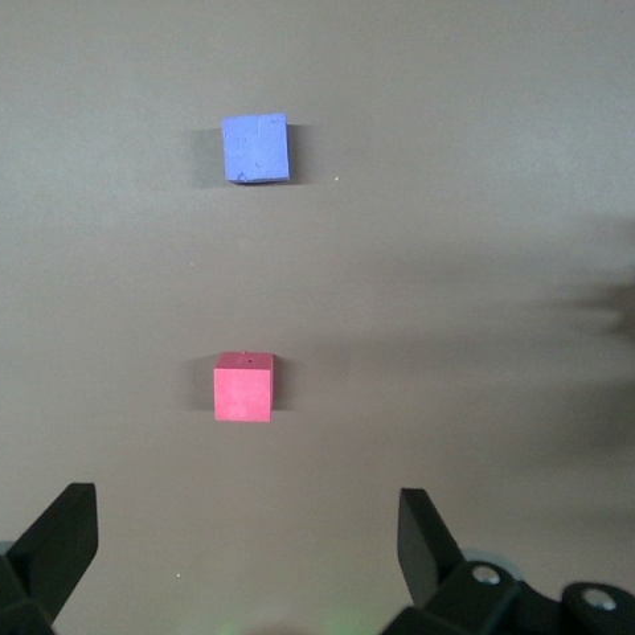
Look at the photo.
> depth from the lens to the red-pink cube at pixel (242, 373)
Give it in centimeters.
About 53.9 cm
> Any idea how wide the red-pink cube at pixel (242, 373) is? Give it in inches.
About 2.4 in
